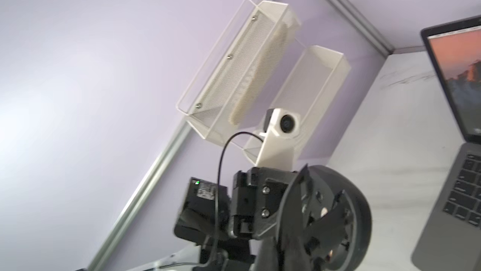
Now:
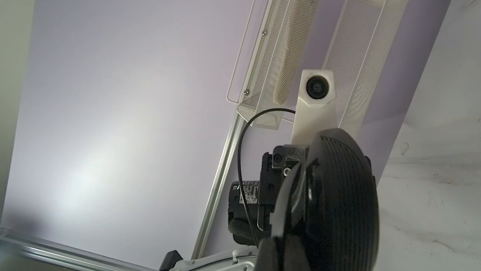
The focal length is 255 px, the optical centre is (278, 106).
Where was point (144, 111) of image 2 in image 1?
[76, 96]
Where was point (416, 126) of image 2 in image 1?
[337, 169]
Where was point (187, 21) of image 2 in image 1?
[156, 21]
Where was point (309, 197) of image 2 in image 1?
moved
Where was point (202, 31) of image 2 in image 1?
[168, 36]
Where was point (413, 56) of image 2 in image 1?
[342, 113]
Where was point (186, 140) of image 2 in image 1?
[118, 138]
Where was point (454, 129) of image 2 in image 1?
[366, 176]
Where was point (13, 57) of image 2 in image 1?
out of view
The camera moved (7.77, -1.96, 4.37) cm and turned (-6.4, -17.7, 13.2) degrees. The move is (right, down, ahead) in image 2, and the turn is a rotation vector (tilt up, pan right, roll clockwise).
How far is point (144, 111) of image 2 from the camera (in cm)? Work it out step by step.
Match in image 1: (76, 96)
Lens distortion: small
With the camera's turn undone = (76, 96) rotated by (6.4, 17.7, -13.2) degrees = (181, 102)
Shift in x = 181 - 144 = 37 px
Pixels from centre = 181 - 278 = -97 px
Depth = (focal length × move right - pixels from centre × move ahead) / shift = (255 × 7.77 - (-97) × 4.37) / 37 = (1981.35 - (-423.89)) / 37 = 2405.24 / 37 = 65.0 cm
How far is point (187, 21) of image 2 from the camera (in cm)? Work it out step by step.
Match in image 1: (156, 21)
Lens distortion: small, but non-square pixels can throw off triangulation
Estimated depth ≈ 61.9 cm
